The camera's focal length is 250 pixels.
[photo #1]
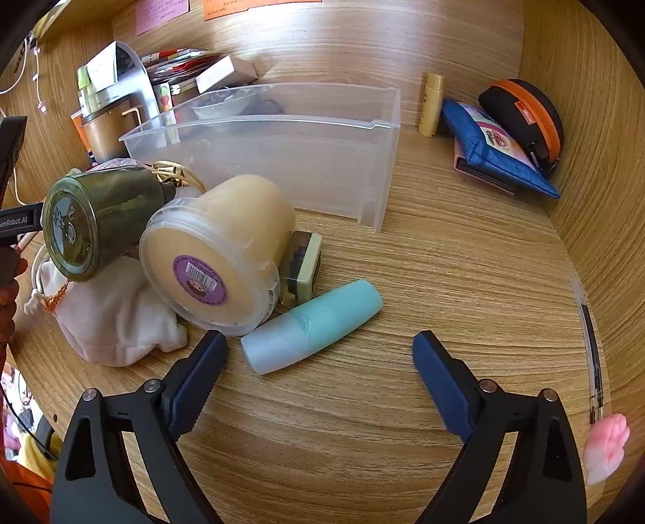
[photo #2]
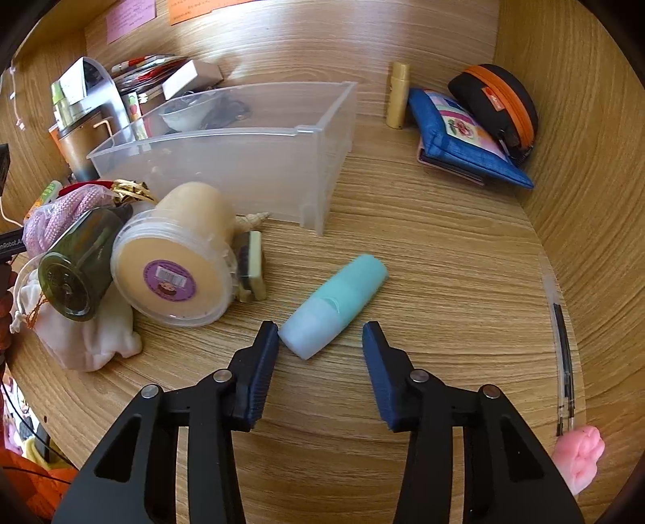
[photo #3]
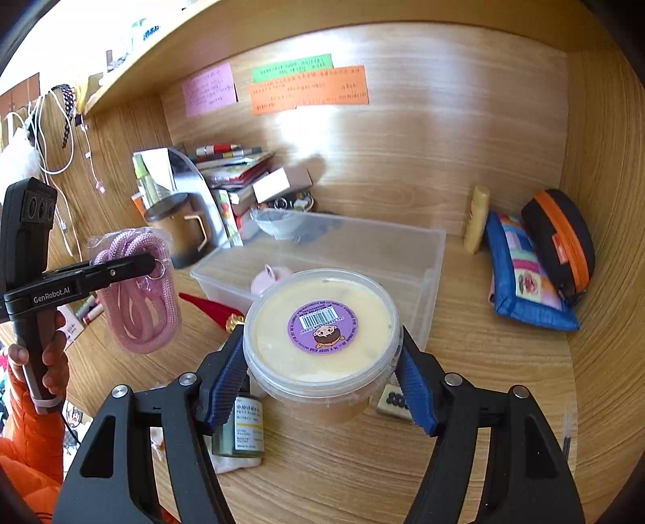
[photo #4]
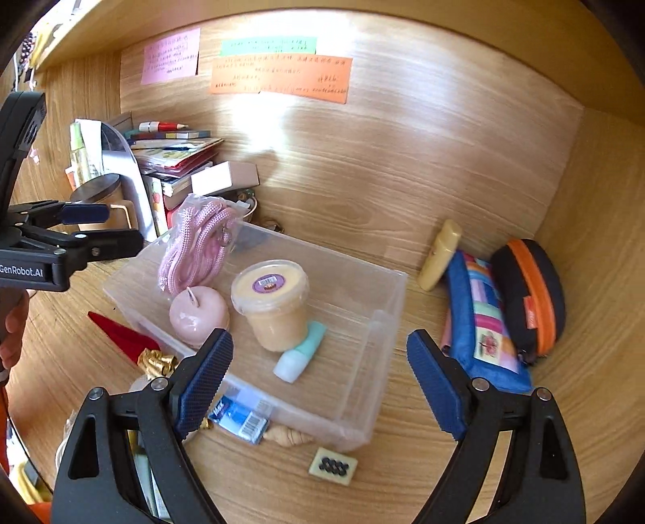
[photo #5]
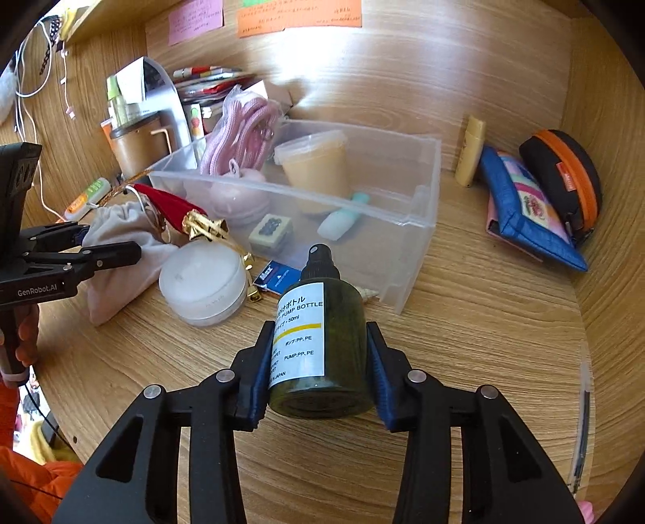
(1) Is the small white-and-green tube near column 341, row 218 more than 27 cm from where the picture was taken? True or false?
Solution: false
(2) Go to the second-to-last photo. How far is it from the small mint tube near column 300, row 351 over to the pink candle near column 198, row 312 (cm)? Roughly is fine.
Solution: 10 cm
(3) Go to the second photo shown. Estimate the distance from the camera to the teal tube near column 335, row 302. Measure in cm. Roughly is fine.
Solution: 12 cm
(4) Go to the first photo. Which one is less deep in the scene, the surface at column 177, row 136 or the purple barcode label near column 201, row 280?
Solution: the purple barcode label near column 201, row 280
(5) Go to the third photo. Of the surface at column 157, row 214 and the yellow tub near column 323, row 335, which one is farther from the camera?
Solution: the surface at column 157, row 214
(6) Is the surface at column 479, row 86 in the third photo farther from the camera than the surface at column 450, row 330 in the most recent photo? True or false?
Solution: true
